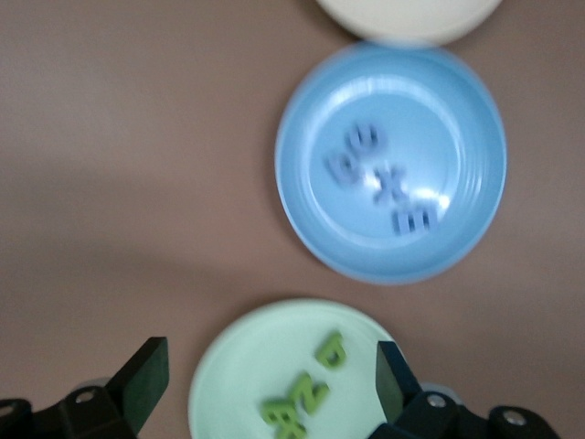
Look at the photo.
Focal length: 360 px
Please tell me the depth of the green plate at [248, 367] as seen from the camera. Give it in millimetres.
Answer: 307 mm
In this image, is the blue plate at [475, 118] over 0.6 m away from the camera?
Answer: no
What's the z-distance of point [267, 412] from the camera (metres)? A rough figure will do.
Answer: 0.31 m
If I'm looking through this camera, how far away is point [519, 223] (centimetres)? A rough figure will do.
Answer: 32 cm
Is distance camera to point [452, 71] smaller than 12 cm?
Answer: no
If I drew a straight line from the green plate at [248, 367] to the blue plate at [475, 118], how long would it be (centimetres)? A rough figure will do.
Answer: 29 cm
